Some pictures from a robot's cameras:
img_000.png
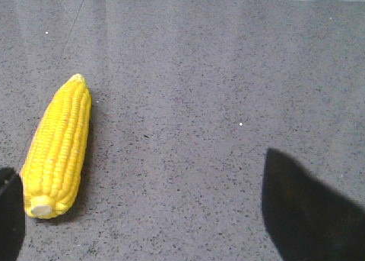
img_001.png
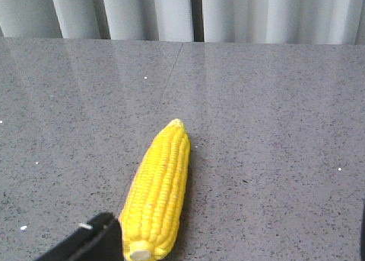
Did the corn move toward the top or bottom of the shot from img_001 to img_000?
top
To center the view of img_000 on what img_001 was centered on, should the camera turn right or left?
left
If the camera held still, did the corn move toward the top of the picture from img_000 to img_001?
no
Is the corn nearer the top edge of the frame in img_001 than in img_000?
no
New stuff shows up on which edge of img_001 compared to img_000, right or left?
left
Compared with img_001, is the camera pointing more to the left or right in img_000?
right
